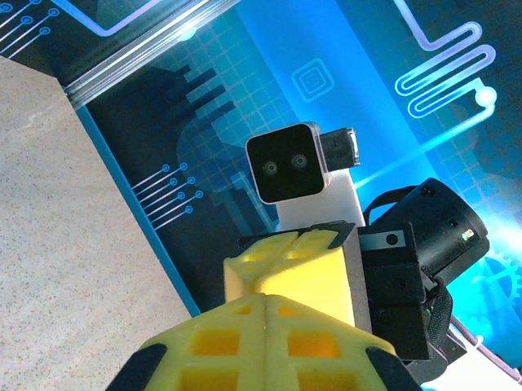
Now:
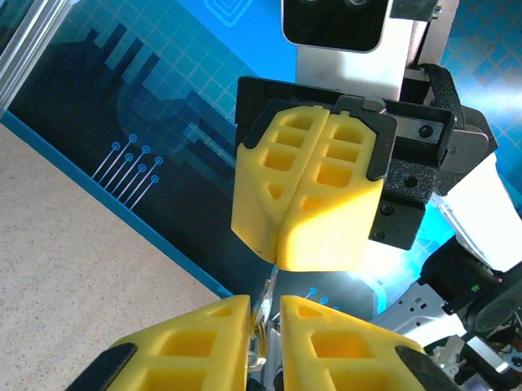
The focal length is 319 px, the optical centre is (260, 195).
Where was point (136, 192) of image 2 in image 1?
[167, 216]
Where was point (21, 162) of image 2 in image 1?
[82, 156]
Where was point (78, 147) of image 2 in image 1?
[132, 157]
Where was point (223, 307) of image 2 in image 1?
on the gripper
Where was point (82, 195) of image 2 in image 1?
[120, 202]
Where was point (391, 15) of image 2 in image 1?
moved
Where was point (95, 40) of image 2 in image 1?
[186, 74]
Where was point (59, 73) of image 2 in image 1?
[143, 90]
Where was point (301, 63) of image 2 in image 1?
moved
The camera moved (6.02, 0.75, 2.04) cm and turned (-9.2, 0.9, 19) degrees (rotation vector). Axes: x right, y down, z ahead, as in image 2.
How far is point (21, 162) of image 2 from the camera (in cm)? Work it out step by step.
Match in image 1: (82, 156)
Lens distortion: small
With the camera's turn undone = (82, 156) rotated by (9.2, -0.9, -19) degrees = (61, 167)
Disparity in x = 61 - 21 = 40 px
Pixels from centre = 61 - 260 = -199 px
Depth = (focal length × move right - pixels from centre × move ahead) / disparity = (319 × 6.02 - (-199) × 2.04) / 40 = (1920.38 - (-405.96)) / 40 = 2326.34 / 40 = 58.2 cm
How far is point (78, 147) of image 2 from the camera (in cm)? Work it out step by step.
Match in image 1: (132, 157)
Lens distortion: small
With the camera's turn undone = (132, 157) rotated by (9.2, -0.9, -19) degrees = (109, 151)
Disparity in x = 109 - 78 = 31 px
Pixels from centre = 109 - 260 = -151 px
Depth = (focal length × move right - pixels from centre × move ahead) / disparity = (319 × 6.02 - (-151) × 2.04) / 31 = (1920.38 - (-308.04)) / 31 = 2228.42 / 31 = 71.9 cm
